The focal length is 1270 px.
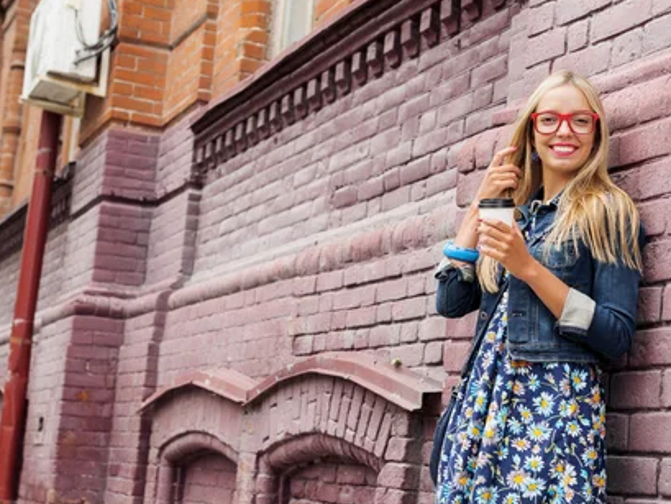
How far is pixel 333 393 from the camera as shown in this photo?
491 centimetres

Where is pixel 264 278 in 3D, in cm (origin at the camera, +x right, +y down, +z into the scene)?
(-33, 12, 594)

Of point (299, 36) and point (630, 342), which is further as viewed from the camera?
point (299, 36)

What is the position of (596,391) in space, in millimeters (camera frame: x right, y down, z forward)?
(618, 330, 2994)

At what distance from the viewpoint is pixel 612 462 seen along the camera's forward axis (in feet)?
10.0

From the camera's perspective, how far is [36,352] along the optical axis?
28.3 ft

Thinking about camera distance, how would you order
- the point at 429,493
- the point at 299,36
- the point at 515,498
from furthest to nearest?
the point at 299,36
the point at 429,493
the point at 515,498

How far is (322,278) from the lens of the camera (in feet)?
17.6

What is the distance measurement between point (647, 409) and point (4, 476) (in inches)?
247

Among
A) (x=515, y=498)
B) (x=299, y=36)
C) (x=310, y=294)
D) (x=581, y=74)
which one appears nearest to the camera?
(x=515, y=498)

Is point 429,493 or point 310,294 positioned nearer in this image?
point 429,493

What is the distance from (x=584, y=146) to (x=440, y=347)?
145cm

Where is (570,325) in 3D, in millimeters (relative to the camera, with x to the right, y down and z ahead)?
(537, 169, 2894)

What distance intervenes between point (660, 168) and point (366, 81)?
254 centimetres

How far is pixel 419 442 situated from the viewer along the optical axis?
4.32m

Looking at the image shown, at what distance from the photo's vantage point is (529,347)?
2.98 metres

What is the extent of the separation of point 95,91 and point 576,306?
18.9 ft

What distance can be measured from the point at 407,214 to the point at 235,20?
97.0 inches

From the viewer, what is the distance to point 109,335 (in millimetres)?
7779

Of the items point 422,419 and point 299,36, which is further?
point 299,36

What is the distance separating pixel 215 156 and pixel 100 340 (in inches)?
59.3

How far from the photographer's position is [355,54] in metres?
5.43

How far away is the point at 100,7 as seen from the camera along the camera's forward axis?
829cm
